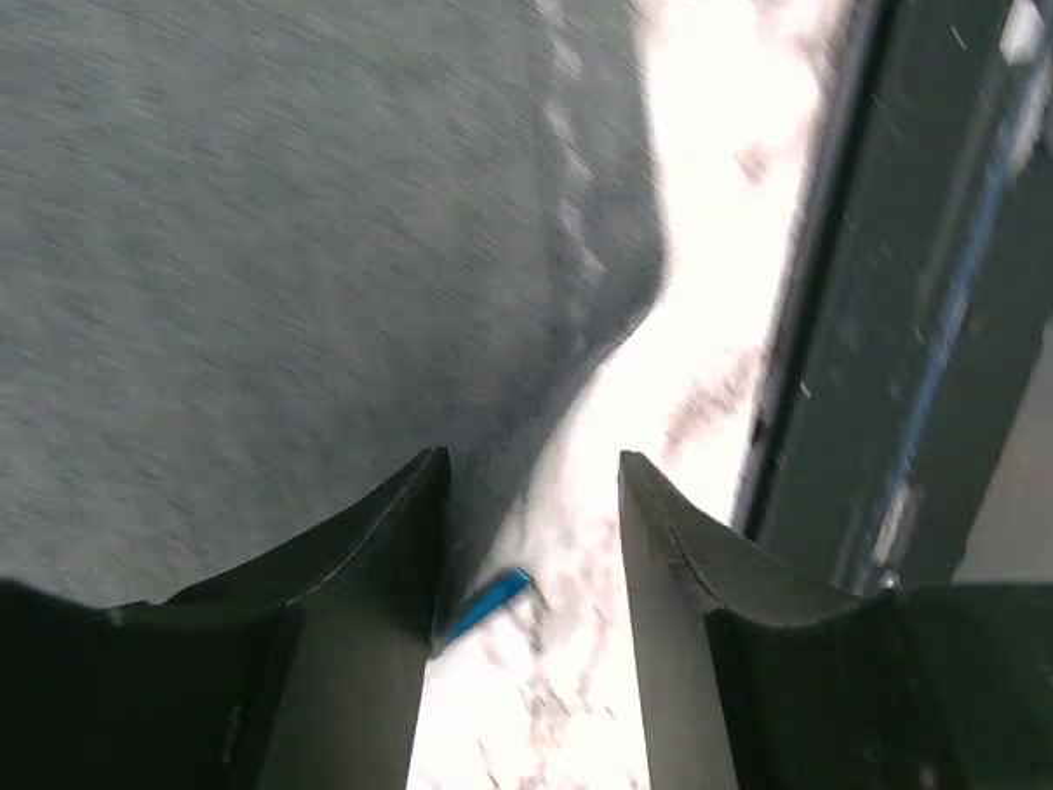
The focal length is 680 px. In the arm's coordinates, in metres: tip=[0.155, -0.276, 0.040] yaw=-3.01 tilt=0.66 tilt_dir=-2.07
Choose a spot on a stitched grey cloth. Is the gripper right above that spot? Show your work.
Stitched grey cloth: at (315, 246)
Spot straight below the gripper: (493, 423)
Offset right in the picture ≈ -0.037 m
Offset up in the picture ≈ 0.047 m
Picture right, in the arm's axes = (cos(yaw), sin(yaw)) = (cos(-3.01), sin(-3.01)) = (-0.991, -0.131)
Picture up, in the arm's axes = (-sin(yaw), cos(yaw)) = (0.131, -0.991)
Move = offset right · picture right + offset up · picture up = -0.037 · (-0.991, -0.131) + 0.047 · (0.131, -0.991) = (0.043, -0.042) m
Goal = tip + move = (0.155, -0.276) + (0.043, -0.042) = (0.198, -0.318) m
Length of the move = √(0.043² + (-0.042)²) = 0.060 m
Lined up (within 0.02 m)? 0.060 ≥ 0.02, so no
